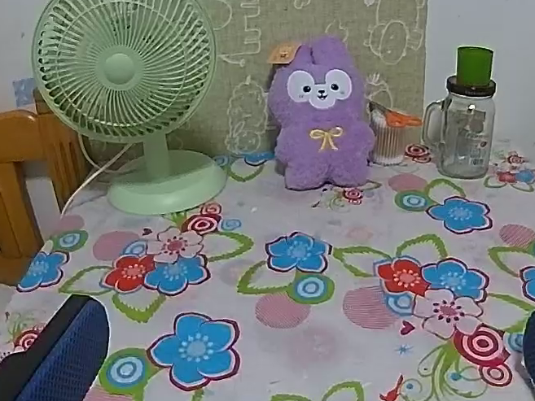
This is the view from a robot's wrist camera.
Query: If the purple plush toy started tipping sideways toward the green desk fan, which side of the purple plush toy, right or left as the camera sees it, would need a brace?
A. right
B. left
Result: B
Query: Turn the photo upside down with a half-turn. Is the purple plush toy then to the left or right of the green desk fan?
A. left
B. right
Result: A
